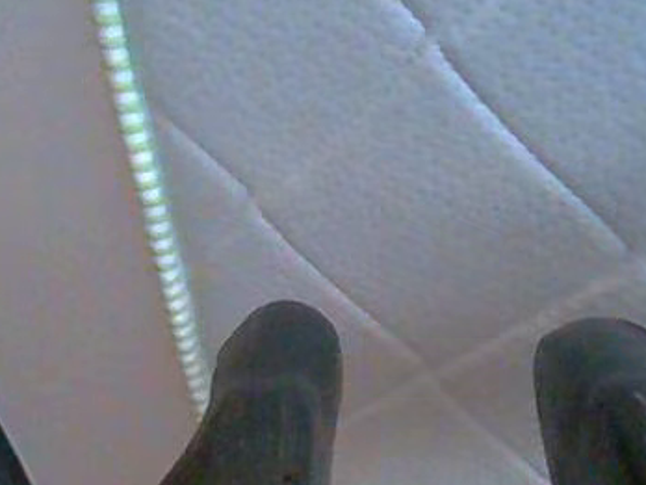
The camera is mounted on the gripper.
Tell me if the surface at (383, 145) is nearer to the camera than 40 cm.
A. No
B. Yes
B
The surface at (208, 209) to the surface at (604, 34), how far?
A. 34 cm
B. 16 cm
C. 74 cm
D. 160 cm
B
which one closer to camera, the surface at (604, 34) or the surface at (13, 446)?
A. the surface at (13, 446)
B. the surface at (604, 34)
B
